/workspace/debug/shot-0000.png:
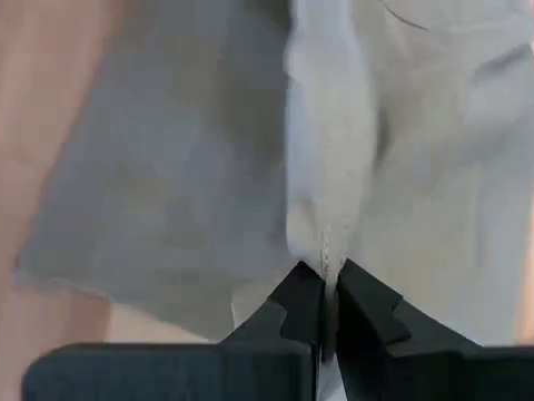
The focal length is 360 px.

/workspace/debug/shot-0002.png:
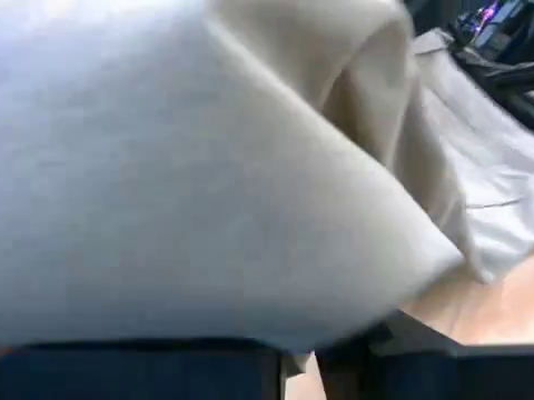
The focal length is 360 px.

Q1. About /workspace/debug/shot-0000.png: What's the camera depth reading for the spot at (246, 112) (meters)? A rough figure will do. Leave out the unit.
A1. 0.24

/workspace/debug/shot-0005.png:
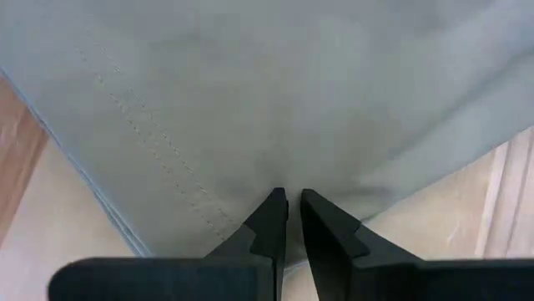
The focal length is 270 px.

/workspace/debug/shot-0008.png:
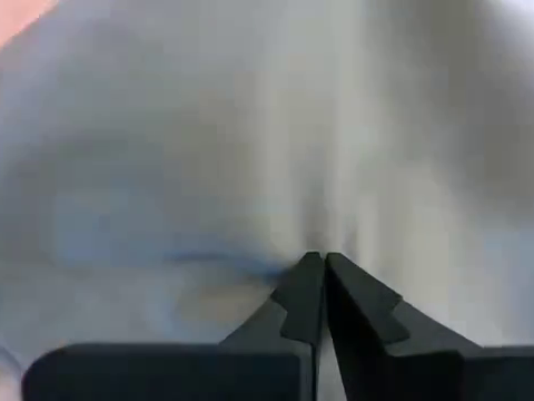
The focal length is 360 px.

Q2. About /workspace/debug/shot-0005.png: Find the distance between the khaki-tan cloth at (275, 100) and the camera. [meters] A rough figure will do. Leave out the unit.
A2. 0.11

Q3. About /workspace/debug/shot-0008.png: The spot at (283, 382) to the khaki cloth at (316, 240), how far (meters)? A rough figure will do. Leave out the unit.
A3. 0.08

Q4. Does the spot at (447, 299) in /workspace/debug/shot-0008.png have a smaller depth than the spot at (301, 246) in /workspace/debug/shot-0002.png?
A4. no

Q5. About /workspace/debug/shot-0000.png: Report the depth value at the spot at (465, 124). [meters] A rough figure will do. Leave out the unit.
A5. 0.27

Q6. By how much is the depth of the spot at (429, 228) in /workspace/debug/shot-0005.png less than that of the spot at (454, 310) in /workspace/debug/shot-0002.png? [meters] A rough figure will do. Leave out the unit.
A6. 0.07

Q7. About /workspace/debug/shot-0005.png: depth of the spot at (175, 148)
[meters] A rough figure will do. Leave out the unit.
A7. 0.11

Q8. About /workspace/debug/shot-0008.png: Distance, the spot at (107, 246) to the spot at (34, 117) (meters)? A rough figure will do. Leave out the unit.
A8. 0.04

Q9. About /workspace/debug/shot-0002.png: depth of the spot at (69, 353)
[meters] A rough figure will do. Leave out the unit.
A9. 0.03

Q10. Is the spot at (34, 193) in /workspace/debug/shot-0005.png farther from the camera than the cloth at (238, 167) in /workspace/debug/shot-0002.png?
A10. yes

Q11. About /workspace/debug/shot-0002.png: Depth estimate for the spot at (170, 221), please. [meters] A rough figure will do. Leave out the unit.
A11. 0.05

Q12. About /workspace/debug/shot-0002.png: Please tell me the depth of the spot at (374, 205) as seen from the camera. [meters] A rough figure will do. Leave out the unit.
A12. 0.06

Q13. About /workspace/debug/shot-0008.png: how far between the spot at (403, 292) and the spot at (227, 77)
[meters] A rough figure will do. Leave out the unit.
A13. 0.09

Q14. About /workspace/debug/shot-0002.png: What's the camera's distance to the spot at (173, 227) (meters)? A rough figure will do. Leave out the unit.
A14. 0.06

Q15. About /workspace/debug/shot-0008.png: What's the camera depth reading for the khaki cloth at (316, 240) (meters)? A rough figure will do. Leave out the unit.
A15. 0.11

